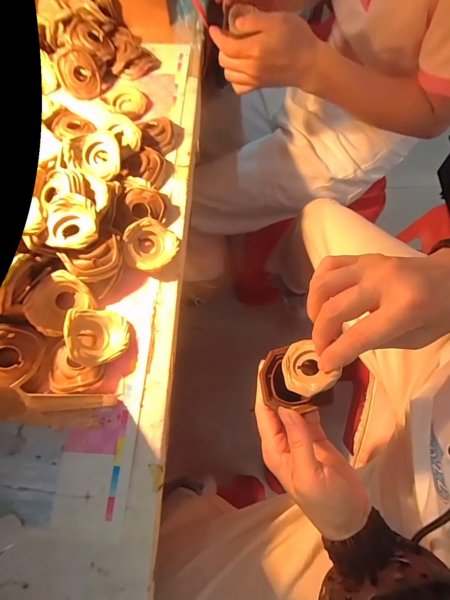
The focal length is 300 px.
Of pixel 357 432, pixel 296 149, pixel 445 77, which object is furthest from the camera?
pixel 296 149

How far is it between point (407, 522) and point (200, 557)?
0.200m

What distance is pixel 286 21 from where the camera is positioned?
0.328 m

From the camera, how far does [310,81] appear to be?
14.52 inches

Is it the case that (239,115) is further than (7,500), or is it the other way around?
(239,115)

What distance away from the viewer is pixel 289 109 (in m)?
0.560

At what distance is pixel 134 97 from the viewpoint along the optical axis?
1.155 ft

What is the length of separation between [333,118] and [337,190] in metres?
0.121

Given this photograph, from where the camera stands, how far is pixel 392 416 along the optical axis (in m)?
0.410

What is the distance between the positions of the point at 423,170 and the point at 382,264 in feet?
3.770

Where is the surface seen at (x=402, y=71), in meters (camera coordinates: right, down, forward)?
(0.248, -0.318, 0.418)

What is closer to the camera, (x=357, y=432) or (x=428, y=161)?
(x=357, y=432)

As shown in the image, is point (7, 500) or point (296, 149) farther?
point (296, 149)

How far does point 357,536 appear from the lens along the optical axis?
0.733 ft

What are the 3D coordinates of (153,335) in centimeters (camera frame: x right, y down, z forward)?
(-6.3, 3.2, 26.3)

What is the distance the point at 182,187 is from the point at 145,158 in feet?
0.157

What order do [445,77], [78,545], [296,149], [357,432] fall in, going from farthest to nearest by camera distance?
[296,149]
[357,432]
[445,77]
[78,545]

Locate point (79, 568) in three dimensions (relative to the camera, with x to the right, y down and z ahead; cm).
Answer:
(-10.1, 18.6, 20.6)

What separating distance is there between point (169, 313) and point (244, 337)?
0.772m

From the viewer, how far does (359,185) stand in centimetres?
57.9

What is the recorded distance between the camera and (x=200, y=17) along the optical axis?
0.406m

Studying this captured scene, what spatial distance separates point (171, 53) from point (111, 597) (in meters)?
0.553

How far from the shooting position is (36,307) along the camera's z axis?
9.56 inches
